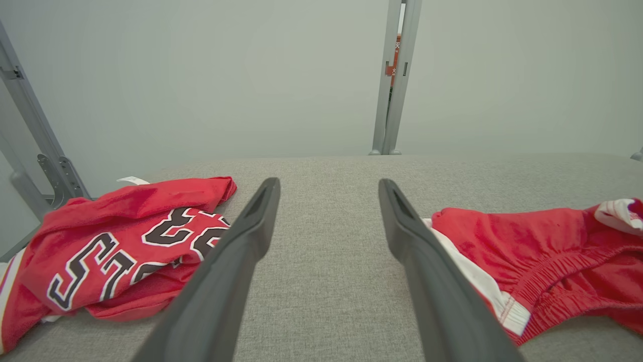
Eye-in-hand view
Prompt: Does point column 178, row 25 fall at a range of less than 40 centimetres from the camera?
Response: No

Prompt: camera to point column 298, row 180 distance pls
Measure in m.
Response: 0.374 metres

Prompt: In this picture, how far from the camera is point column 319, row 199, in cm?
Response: 33.1 centimetres

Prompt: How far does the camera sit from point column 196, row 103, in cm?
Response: 67.5 centimetres

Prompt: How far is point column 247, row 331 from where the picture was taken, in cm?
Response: 19.2 centimetres

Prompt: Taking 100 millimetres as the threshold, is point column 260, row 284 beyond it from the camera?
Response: Yes

